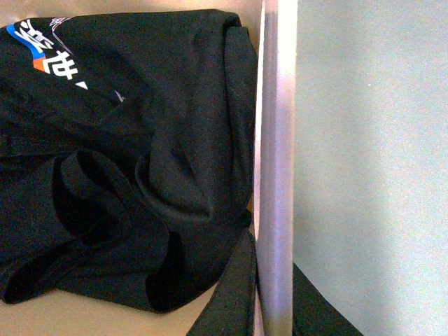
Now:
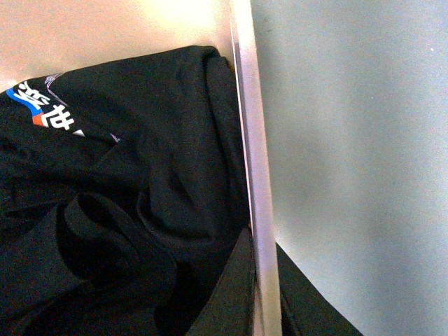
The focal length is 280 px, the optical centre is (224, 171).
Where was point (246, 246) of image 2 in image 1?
on the gripper
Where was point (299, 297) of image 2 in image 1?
on the gripper
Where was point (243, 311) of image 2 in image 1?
on the gripper
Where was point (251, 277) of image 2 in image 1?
on the gripper
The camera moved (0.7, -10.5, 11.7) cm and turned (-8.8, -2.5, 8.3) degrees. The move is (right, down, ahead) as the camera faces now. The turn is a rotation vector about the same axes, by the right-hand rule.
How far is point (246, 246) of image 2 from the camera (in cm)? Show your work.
Same point in image 1: it moves with the camera, so can't triangulate
Estimated depth ≈ 8.5 cm
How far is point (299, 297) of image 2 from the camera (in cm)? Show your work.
Same point in image 1: it moves with the camera, so can't triangulate
Estimated depth ≈ 6.8 cm
